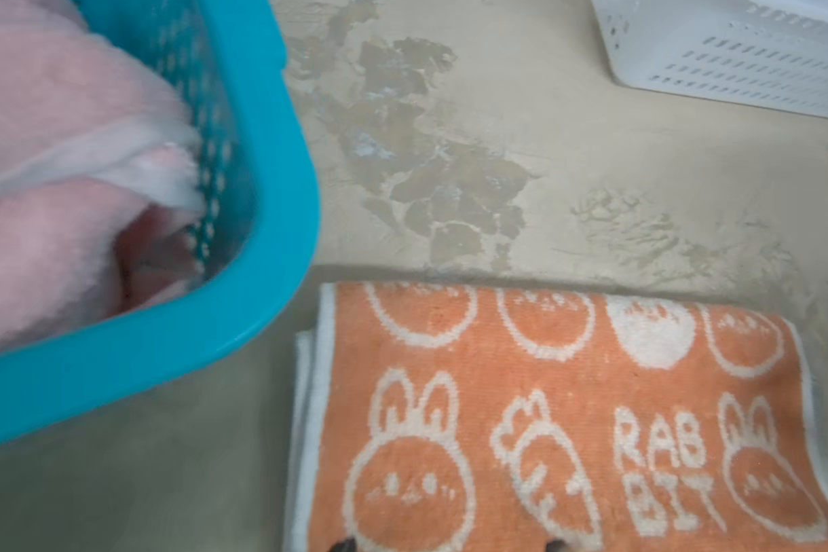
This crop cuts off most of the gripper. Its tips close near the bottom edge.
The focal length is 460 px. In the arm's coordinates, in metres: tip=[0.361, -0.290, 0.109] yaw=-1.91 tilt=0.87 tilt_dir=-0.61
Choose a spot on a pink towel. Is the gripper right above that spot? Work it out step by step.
Pink towel: at (9, 138)
Where the gripper would land: (375, 485)
Offset right in the image ≈ -0.082 m
Offset up in the image ≈ 0.059 m
Image right, in the arm's axes = (cos(yaw), sin(yaw)) = (cos(-1.91), sin(-1.91)) = (-0.333, -0.943)
Image up, in the arm's axes = (-sin(yaw), cos(yaw)) = (0.943, -0.333)
Move = offset right · image right + offset up · image up = -0.082 · (-0.333, -0.943) + 0.059 · (0.943, -0.333) = (0.083, 0.058) m
Target = tip + move = (0.361, -0.290) + (0.083, 0.058) = (0.444, -0.232) m
Distance to move = √(0.083² + 0.058²) = 0.101 m
Lined up (within 0.02 m)? 0.101 ≥ 0.02, so no
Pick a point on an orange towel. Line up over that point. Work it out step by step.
Orange towel: at (506, 418)
Where the gripper would land: (375, 485)
Offset right in the image ≈ 0.057 m
Offset up in the image ≈ 0.023 m
Image right, in the arm's axes = (cos(yaw), sin(yaw)) = (cos(-1.91), sin(-1.91)) = (-0.333, -0.943)
Image up, in the arm's axes = (-sin(yaw), cos(yaw)) = (0.943, -0.333)
Move = offset right · image right + offset up · image up = 0.057 · (-0.333, -0.943) + 0.023 · (0.943, -0.333) = (0.003, -0.061) m
Target = tip + move = (0.361, -0.290) + (0.003, -0.061) = (0.364, -0.351) m
Distance to move = √(0.003² + (-0.061)²) = 0.061 m
Lined up before moving (within 0.02 m)? 0.061 ≥ 0.02, so no
